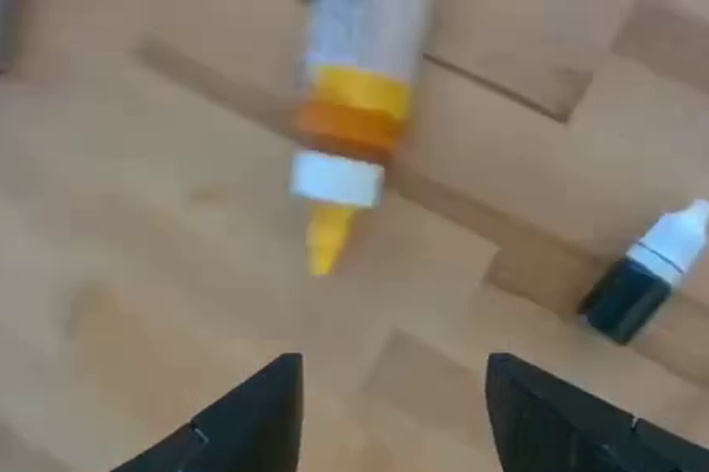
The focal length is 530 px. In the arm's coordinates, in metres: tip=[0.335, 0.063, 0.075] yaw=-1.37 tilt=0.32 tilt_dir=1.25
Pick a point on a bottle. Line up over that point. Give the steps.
Bottle: at (642, 278)
Where the gripper would land: (448, 308)
Offset right in the picture ≈ 0.059 m
Offset up in the picture ≈ 0.014 m
Picture right, in the arm's axes = (cos(yaw), sin(yaw)) = (cos(-1.37), sin(-1.37)) = (0.199, -0.980)
Picture up, in the arm's axes = (-sin(yaw), cos(yaw)) = (0.980, 0.199)
Move = offset right × picture right + offset up × picture up = 0.059 × (0.199, -0.980) + 0.014 × (0.980, 0.199) = (0.025, -0.055) m
Goal = tip + move = (0.335, 0.063) + (0.025, -0.055) = (0.360, 0.008) m
Distance to move = √(0.025² + (-0.055)²) = 0.060 m
Lined up to begin with (within 0.02 m)? 0.060 ≥ 0.02, so no
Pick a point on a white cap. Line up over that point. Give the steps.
White cap: at (337, 180)
Where the gripper would land: (448, 308)
Offset right in the picture ≈ -0.036 m
Offset up in the picture ≈ 0.042 m
Picture right, in the arm's axes = (cos(yaw), sin(yaw)) = (cos(-1.37), sin(-1.37)) = (0.199, -0.980)
Picture up, in the arm's axes = (-sin(yaw), cos(yaw)) = (0.980, 0.199)
Move = offset right × picture right + offset up × picture up = -0.036 × (0.199, -0.980) + 0.042 × (0.980, 0.199) = (0.034, 0.044) m
Goal = tip + move = (0.335, 0.063) + (0.034, 0.044) = (0.369, 0.107) m
Distance to move = √(0.034² + 0.044²) = 0.056 m
Lined up to begin with (within 0.02 m)? 0.056 ≥ 0.02, so no
